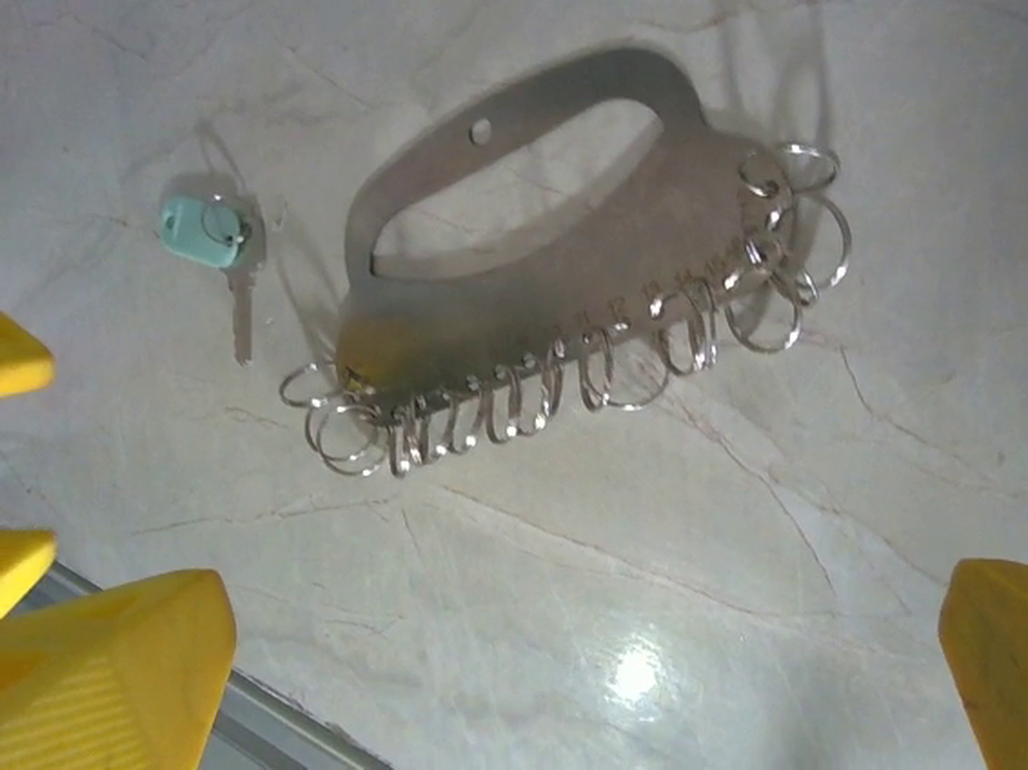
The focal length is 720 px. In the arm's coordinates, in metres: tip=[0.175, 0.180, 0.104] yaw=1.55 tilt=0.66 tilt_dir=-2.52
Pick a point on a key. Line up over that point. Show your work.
Key: at (204, 231)
Where the gripper would land: (742, 496)
Offset right in the picture ≈ -0.193 m
Offset up in the picture ≈ 0.085 m
Picture right, in the arm's axes = (cos(yaw), sin(yaw)) = (cos(1.55), sin(1.55)) = (0.021, 1.000)
Picture up, in the arm's axes = (-sin(yaw), cos(yaw)) = (-1.000, 0.021)
Move = offset right × picture right + offset up × picture up = -0.193 × (0.021, 1.000) + 0.085 × (-1.000, 0.021) = (-0.089, -0.191) m
New position = tip + move = (0.175, 0.180) + (-0.089, -0.191) = (0.086, -0.011) m
Distance to move = √((-0.089)² + (-0.191)²) = 0.211 m
Lined up already (within 0.02 m)? 0.211 ≥ 0.02, so no
